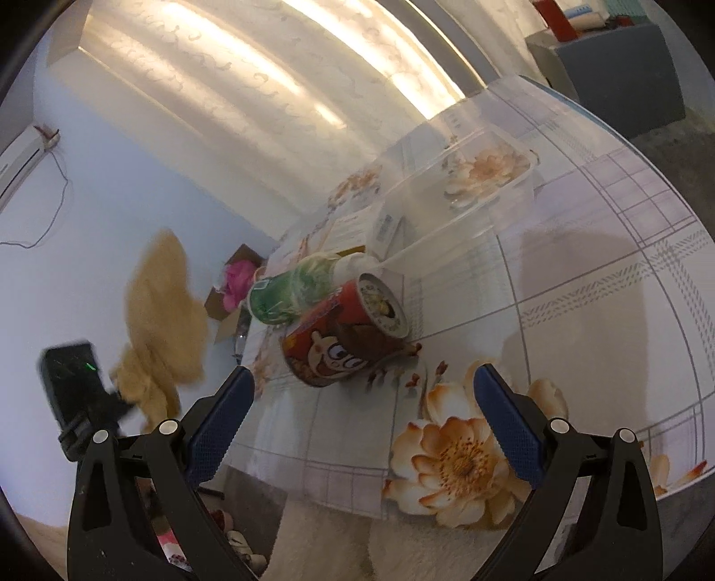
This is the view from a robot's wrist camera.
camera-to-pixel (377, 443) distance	192 millimeters.
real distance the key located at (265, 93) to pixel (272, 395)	Key not visible.
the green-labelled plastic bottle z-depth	291 millimeters.
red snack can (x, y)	(345, 339)
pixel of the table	(580, 277)
